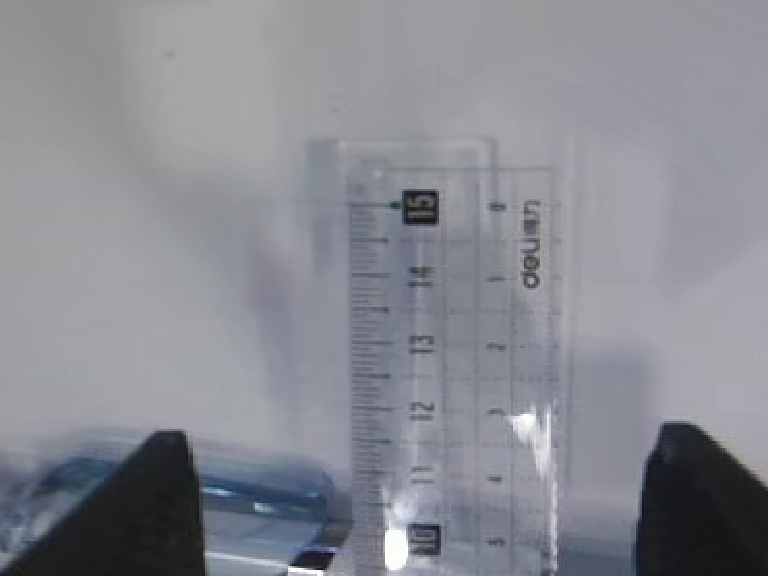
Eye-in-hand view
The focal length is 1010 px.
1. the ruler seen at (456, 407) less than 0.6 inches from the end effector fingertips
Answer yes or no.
no
